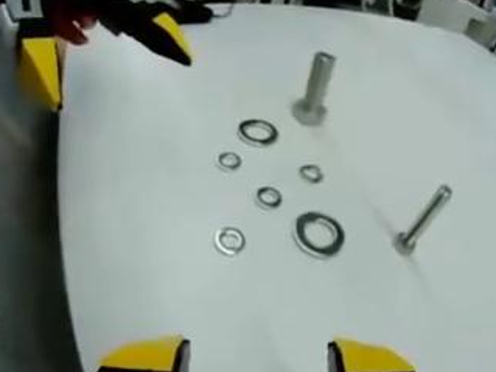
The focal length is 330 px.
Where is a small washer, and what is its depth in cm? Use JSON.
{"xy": [258, 133], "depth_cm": 28.3}
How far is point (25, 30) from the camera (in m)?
0.148
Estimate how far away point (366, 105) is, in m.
0.349
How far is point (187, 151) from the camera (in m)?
0.256
